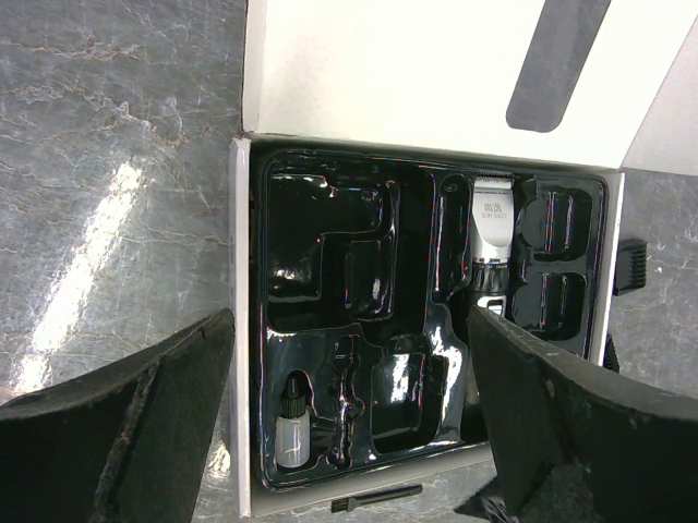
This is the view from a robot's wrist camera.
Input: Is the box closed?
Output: No, it's open.
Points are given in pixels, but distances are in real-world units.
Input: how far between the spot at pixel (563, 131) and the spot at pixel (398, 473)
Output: It's about 9.6in.
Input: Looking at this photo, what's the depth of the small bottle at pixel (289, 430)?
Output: 9.6in.
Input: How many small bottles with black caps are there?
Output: Just one.
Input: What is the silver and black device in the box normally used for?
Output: It is normally used for trimming or clipping hair.
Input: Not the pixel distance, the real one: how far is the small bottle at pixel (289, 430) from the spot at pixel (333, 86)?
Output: It comes to 7.3in.
